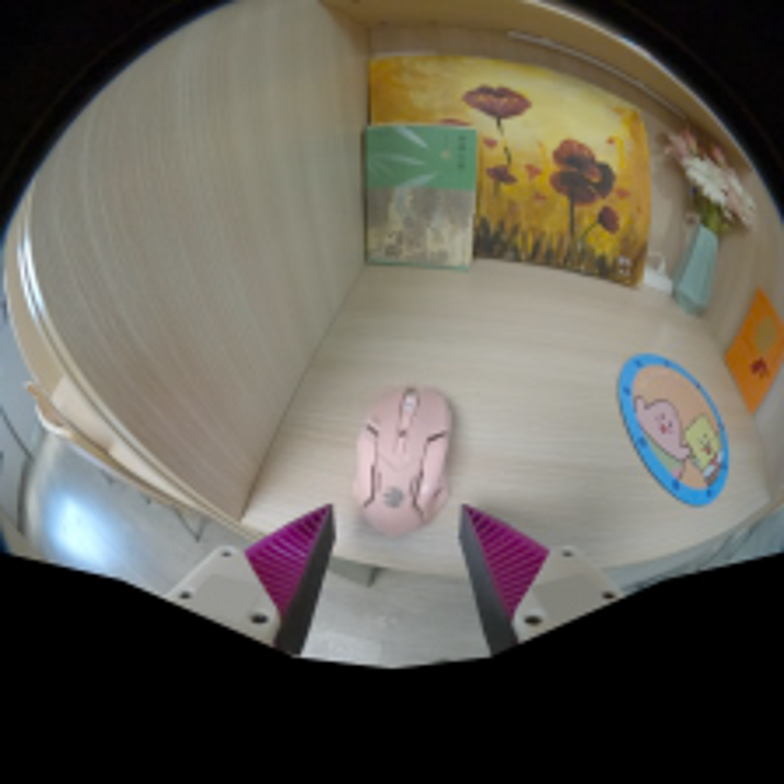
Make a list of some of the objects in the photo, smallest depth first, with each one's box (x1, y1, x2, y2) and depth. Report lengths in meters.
- pink computer mouse: [354, 388, 452, 536], 0.189 m
- green book: [364, 126, 476, 270], 0.368 m

